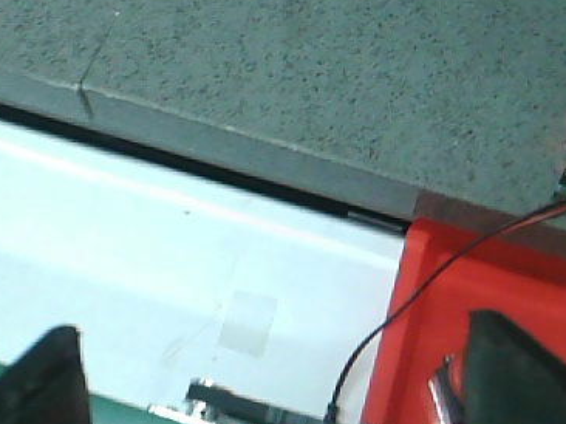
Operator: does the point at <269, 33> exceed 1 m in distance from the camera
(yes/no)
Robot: No
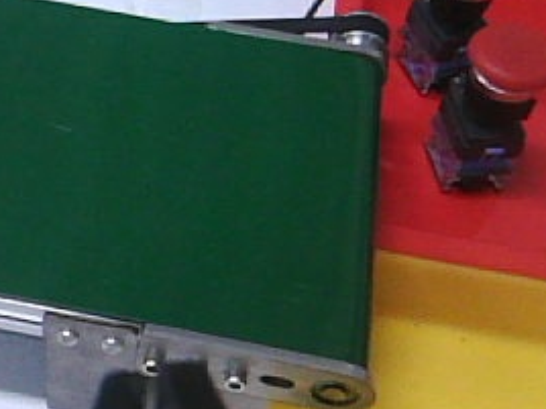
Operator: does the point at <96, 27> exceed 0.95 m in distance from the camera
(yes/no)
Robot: No
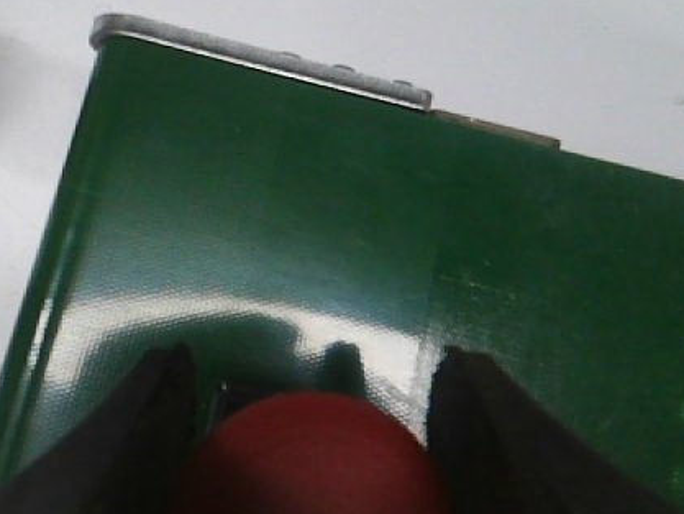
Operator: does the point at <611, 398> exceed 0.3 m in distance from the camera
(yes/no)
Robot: No
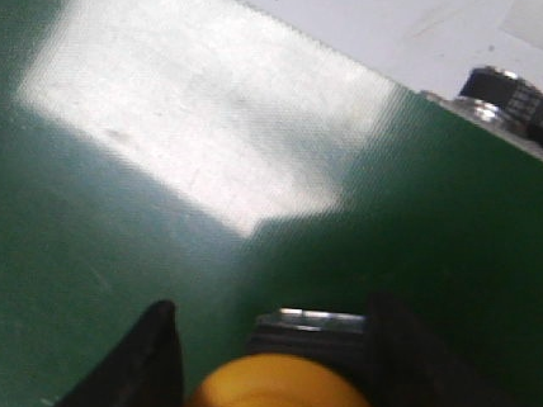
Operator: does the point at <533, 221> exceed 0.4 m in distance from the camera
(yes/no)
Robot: No
